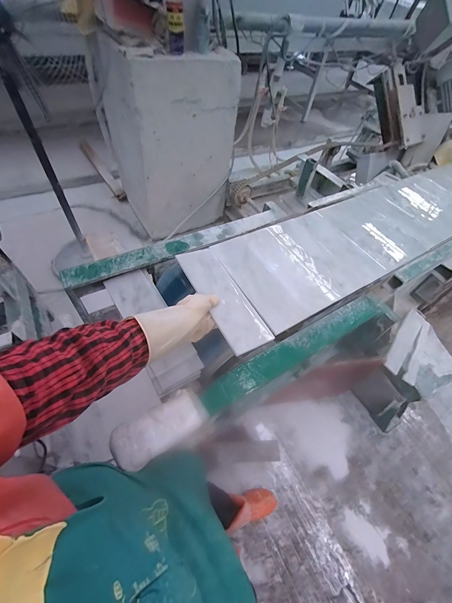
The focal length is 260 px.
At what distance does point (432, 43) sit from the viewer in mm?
1046

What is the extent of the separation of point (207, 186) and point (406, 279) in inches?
48.39

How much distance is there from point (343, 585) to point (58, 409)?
1193 millimetres

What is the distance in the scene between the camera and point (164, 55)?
42.46 inches

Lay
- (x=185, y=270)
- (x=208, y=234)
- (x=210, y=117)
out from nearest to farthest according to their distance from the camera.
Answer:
1. (x=185, y=270)
2. (x=208, y=234)
3. (x=210, y=117)

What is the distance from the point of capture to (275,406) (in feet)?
3.809

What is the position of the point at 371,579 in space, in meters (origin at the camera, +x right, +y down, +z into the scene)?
(0.505, 0.965, 0.902)

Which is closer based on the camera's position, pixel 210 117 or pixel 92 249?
pixel 92 249

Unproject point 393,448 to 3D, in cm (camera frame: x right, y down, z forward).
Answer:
(74.8, 65.5, 115.9)

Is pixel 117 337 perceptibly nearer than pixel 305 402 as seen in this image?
Yes

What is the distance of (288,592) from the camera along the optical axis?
862 mm

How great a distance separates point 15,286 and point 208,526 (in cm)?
105.4

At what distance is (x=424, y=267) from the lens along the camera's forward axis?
0.758 m

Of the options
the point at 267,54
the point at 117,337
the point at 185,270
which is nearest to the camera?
the point at 117,337

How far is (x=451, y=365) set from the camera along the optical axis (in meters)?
1.044

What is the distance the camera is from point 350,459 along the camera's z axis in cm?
111.8

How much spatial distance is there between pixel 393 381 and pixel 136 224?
5.327ft

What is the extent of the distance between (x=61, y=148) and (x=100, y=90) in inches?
44.27

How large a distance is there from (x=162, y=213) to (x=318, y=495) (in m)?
1.604

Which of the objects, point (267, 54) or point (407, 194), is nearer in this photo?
point (407, 194)

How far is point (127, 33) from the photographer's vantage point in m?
0.962

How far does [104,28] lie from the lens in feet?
3.615

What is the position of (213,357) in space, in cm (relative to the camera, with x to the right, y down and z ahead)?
(-2.9, 12.8, 59.2)
